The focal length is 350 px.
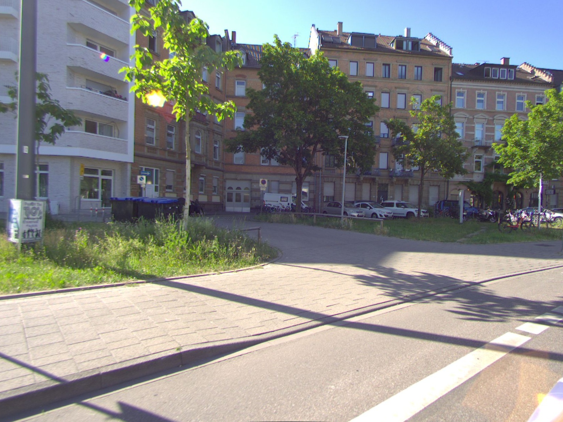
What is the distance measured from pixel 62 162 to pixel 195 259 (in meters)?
21.1

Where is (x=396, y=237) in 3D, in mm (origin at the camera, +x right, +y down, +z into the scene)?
(4589, 1026, 13841)

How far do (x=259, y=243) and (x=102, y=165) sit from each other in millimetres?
20447

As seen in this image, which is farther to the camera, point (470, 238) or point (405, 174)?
point (405, 174)

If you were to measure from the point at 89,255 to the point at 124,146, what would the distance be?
67.9 ft

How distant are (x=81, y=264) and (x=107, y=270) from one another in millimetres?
1170

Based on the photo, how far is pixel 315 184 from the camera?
131 feet

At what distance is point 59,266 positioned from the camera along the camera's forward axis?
6838 mm

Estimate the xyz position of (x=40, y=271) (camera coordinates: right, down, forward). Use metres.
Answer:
(-4.30, 1.04, 6.36)

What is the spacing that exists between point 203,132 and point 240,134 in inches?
513

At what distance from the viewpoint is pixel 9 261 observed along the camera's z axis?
7075mm

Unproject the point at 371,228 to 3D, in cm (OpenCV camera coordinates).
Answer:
(442, 83, 1706)

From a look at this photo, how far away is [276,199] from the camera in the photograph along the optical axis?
117 feet

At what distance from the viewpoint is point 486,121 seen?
4130cm

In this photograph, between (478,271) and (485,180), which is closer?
(478,271)

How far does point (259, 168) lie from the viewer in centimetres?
3939

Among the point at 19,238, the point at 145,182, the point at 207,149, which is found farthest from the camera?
the point at 207,149

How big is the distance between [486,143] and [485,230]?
87.5 ft

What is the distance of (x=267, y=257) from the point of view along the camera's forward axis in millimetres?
8450

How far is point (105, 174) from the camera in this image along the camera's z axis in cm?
2963

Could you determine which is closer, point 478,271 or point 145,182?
point 478,271

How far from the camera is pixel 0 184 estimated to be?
23.8 metres

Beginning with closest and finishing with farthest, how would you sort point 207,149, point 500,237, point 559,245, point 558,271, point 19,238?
point 19,238 < point 558,271 < point 559,245 < point 500,237 < point 207,149
